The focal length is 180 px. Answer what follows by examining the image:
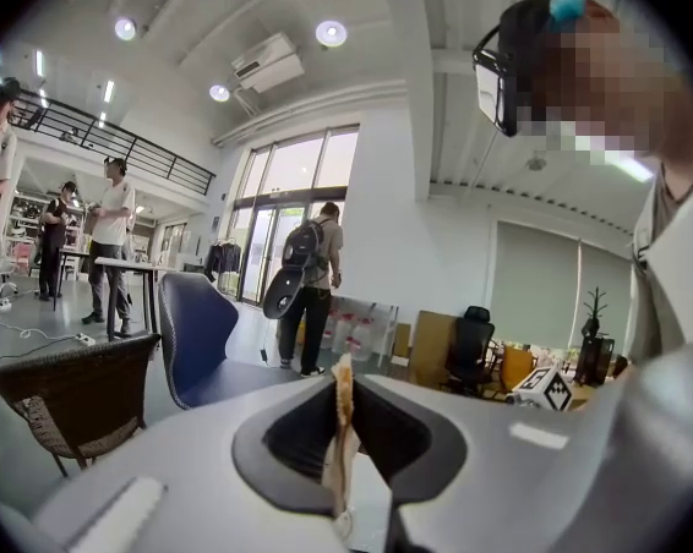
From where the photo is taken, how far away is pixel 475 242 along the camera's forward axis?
2.375 metres

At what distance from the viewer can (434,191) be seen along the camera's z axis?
2.557 m

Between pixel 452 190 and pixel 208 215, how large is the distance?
584.2 centimetres

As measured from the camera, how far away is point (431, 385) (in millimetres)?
2003

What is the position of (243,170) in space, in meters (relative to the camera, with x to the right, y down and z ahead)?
(-2.876, -3.031, 4.454)

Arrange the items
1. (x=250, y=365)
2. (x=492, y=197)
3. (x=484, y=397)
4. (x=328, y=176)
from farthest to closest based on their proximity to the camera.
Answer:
1. (x=328, y=176)
2. (x=492, y=197)
3. (x=484, y=397)
4. (x=250, y=365)

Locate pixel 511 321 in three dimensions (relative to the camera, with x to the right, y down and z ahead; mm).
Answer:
(2402, 613, 2145)

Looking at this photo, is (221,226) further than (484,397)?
Yes

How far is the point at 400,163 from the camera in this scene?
111.28 inches

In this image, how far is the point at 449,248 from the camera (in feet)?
8.168

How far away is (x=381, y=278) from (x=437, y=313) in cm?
96.5

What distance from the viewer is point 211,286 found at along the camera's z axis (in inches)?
27.28

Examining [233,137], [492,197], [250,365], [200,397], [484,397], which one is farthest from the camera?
[233,137]

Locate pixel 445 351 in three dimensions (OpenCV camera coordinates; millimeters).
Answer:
(1367, 1023, 2272)

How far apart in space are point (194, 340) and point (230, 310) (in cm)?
26.8

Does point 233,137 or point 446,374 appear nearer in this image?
point 446,374

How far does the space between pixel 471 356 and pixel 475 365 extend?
132mm

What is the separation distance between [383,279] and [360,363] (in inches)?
50.60

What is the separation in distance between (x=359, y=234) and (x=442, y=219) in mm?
1292

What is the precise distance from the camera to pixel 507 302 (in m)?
2.190

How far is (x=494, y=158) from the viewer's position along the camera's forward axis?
1673 millimetres

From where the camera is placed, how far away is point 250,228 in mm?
4122

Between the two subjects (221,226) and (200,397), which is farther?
(221,226)
